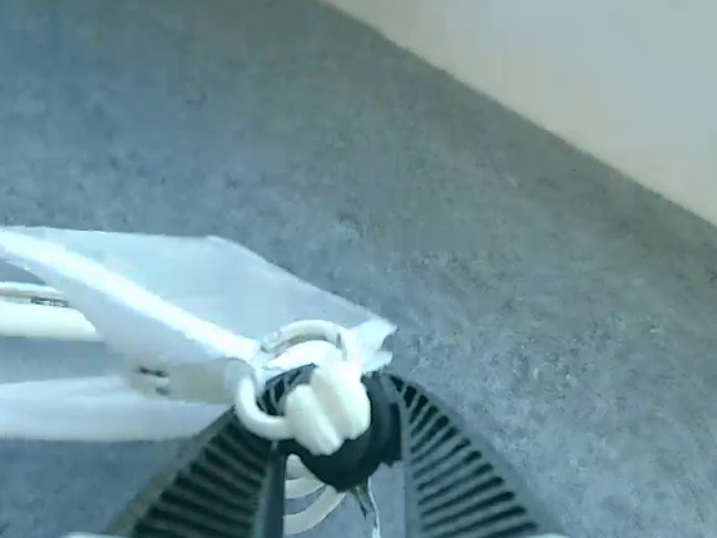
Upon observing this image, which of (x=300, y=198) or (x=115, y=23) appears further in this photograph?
(x=115, y=23)

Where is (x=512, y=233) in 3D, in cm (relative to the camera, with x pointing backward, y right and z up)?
(-41.5, 11.4, 2.6)

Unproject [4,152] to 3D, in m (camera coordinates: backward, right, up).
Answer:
(-0.360, -0.218, 0.072)

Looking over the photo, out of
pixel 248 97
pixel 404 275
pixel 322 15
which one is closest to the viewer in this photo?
pixel 404 275

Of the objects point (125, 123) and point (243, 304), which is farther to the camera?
point (125, 123)

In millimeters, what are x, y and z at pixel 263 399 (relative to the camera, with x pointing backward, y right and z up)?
(-114, -19, -26)

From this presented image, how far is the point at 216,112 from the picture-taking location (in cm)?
43.2

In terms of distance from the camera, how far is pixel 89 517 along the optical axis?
237mm

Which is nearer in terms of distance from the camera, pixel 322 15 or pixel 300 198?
pixel 300 198

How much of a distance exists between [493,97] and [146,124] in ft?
0.991

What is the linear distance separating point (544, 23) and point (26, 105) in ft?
1.289

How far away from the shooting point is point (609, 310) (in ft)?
1.257

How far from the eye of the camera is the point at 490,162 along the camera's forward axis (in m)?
0.469

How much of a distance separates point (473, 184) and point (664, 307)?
0.545ft

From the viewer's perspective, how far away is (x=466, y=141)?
48.1cm

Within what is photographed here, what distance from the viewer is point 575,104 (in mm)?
479

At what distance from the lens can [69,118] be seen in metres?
0.391

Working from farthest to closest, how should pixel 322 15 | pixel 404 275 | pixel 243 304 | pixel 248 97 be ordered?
pixel 322 15 → pixel 248 97 → pixel 404 275 → pixel 243 304

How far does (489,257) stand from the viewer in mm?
392

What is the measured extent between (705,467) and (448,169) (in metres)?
0.266

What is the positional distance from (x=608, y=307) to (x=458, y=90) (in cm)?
25.7

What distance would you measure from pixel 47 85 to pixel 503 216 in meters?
0.340

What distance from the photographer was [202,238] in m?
0.347
